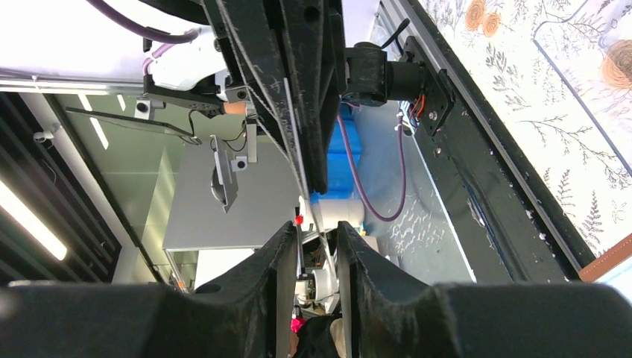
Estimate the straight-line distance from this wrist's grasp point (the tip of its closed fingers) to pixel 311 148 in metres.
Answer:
0.034

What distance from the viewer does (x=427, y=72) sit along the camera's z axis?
1.693 feet

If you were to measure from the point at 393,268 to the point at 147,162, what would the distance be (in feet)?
11.972

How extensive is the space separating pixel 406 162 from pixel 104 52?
738 millimetres

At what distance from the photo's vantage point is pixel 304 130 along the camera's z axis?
0.497 feet

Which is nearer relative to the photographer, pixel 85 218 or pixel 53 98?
pixel 53 98

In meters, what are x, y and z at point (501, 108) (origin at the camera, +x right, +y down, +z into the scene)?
(0.212, -0.086, 0.371)

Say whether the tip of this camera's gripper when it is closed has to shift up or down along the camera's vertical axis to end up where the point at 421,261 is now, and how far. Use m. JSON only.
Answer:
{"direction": "down", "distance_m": 0.116}

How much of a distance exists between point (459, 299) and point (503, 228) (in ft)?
1.289

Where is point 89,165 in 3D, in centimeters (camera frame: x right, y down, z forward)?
(-208.9, -15.3, 290.0)

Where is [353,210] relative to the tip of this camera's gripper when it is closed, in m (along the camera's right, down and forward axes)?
(0.091, 0.055, 0.698)

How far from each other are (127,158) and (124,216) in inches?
32.52

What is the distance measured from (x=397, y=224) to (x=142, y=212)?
12.415ft

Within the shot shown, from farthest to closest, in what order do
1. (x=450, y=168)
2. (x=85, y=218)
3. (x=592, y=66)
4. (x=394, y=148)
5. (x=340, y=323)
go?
1. (x=85, y=218)
2. (x=340, y=323)
3. (x=394, y=148)
4. (x=450, y=168)
5. (x=592, y=66)

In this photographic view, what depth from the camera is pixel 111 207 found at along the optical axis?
3297 mm

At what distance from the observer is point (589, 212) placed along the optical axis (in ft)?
0.893

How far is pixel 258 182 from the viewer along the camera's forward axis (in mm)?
2542

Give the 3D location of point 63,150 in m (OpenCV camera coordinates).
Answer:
(-2.159, -0.274, 2.695)

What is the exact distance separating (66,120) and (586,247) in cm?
330.4

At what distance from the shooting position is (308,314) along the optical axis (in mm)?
1117

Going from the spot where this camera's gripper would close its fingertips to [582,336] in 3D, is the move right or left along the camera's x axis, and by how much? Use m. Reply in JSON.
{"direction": "right", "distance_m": 0.026}

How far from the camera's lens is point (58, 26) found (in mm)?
693

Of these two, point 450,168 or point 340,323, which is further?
point 340,323

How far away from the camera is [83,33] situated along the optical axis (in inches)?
28.06

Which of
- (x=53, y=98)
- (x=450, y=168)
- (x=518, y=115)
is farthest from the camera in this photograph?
(x=53, y=98)

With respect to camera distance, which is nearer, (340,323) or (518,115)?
(518,115)

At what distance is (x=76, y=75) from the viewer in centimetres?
79.7
